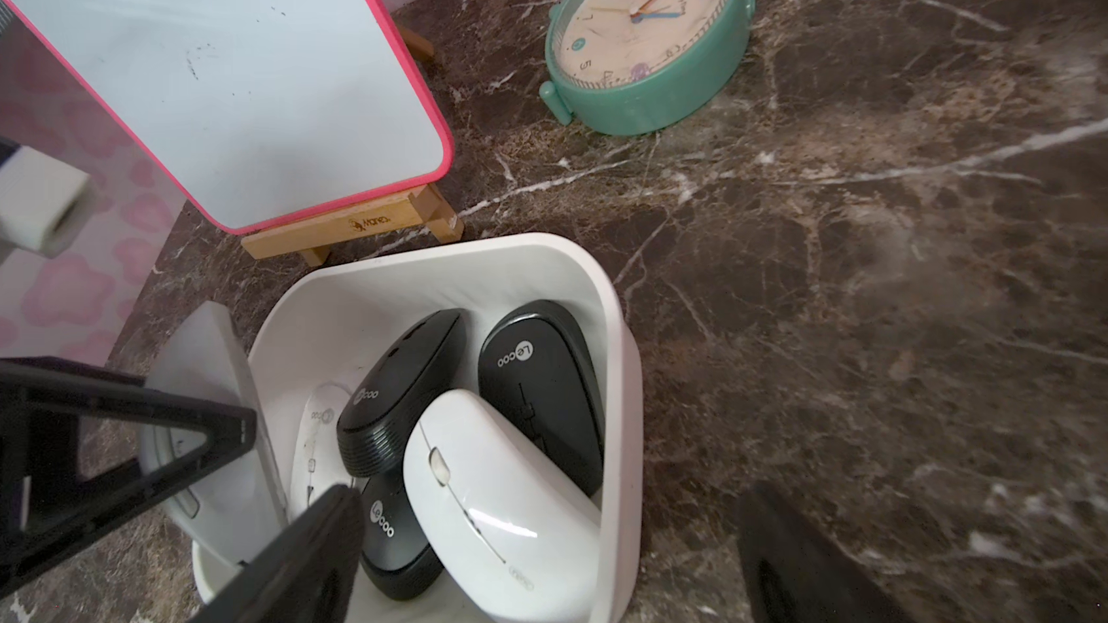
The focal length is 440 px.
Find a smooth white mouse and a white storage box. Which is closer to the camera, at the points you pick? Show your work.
Smooth white mouse: at (510, 521), depth ≈ 17.1 cm
White storage box: at (353, 305), depth ≈ 29.4 cm
Comparison: 17.1 < 29.4
Closer: smooth white mouse
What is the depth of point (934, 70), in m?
0.21
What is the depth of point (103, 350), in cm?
59.1
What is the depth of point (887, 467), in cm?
16.2
